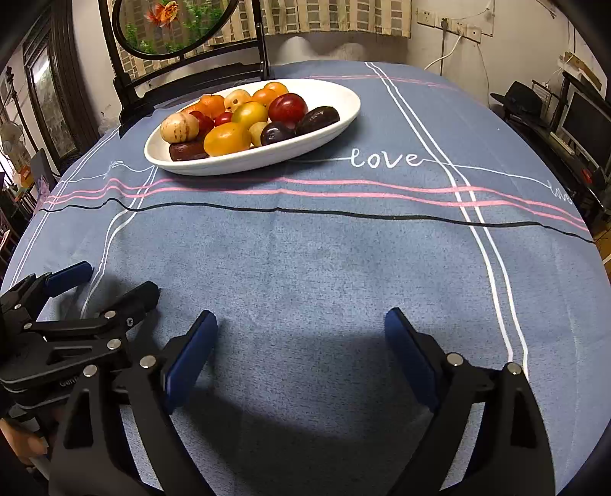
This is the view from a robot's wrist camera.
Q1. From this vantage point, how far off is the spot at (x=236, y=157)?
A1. 15.6 centimeters

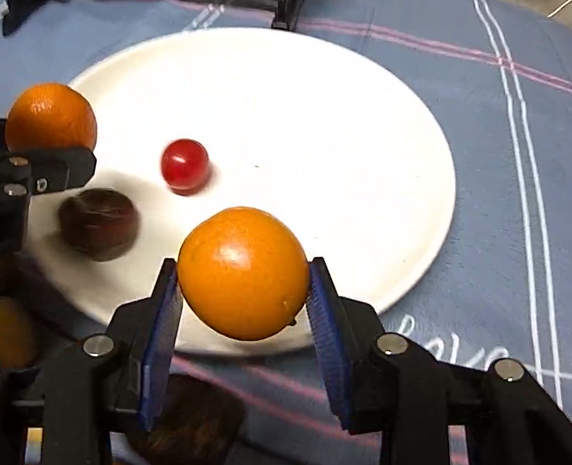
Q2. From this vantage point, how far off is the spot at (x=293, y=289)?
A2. 10.8 centimeters

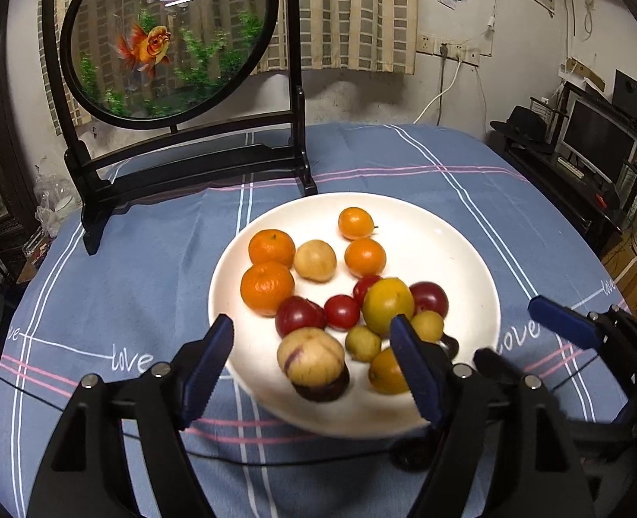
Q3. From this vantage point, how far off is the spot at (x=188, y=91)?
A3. 25.6 centimeters

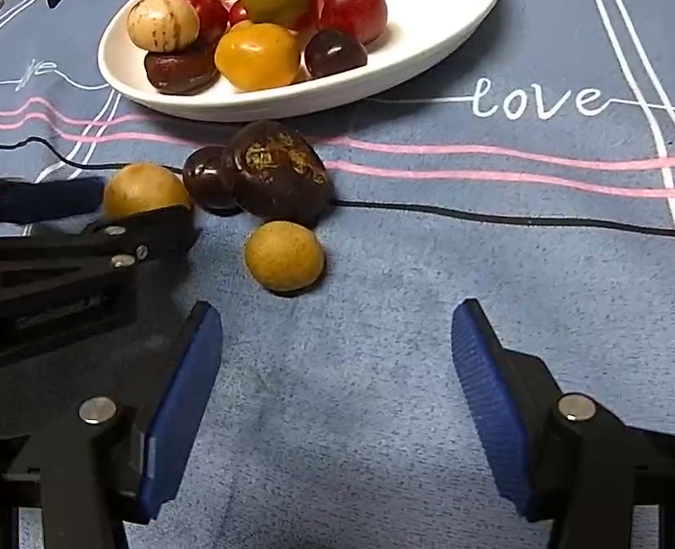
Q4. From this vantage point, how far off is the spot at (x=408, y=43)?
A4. 24.9 centimeters

